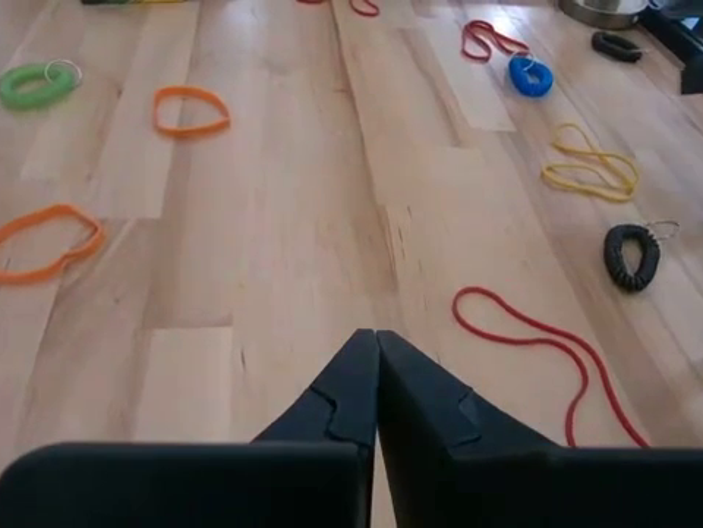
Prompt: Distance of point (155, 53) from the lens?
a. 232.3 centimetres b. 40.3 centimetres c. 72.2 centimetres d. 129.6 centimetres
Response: b.

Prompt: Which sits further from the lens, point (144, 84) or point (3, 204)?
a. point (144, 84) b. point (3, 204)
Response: a.

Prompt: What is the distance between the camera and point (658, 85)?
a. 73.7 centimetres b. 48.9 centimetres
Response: b.

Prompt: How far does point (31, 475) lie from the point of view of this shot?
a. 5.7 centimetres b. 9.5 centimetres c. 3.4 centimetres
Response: c.

